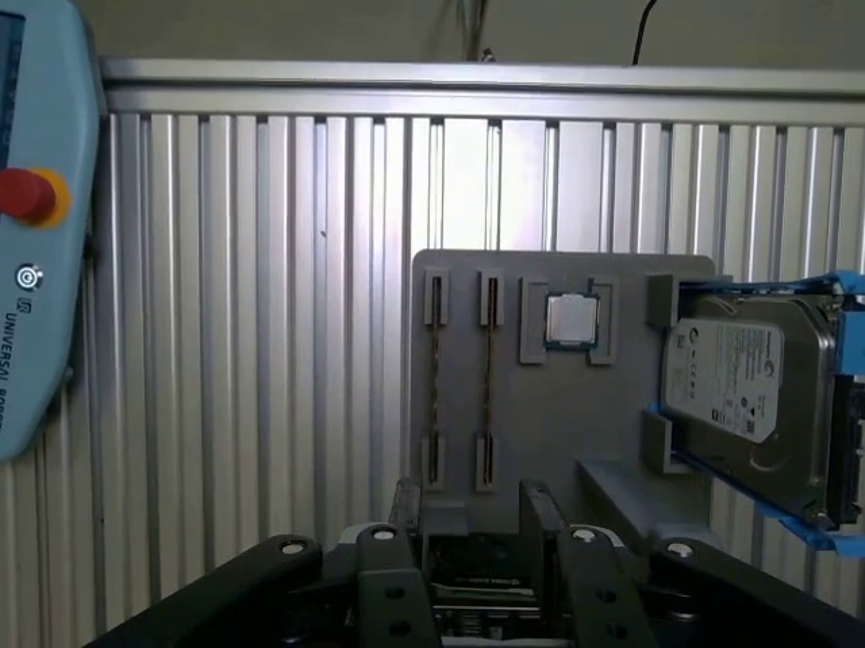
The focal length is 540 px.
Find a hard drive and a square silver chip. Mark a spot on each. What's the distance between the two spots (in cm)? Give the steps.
Hard drive: at (754, 398), depth ≈ 26.4 cm
Square silver chip: at (572, 311), depth ≈ 35.0 cm
Difference across the image ≈ 8.4 cm
Depth difference = 35.0 - 26.4 = 8.6 cm
Distance = √(difference across the image² + depth difference²) = √(8.4² + 8.6²) = 12.0 cm
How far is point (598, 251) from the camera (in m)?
0.362
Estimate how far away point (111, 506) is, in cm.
37.5
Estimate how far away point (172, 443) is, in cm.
37.3
